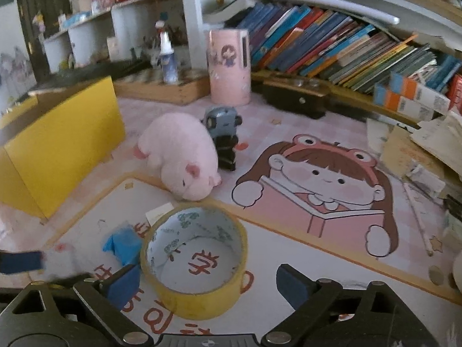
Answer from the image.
<question>Which would the camera see as farther away: the tape roll or the yellow cardboard box?</question>
<answer>Looks like the yellow cardboard box.</answer>
<question>the pink plush pig, width
[inches] A rough figure will do.</question>
<answer>About 3 inches across.</answer>
<question>What's the distance from my viewpoint to the pink plush pig (inches)? A rough figure will do.</question>
<answer>It's roughly 10 inches from the lens.</answer>
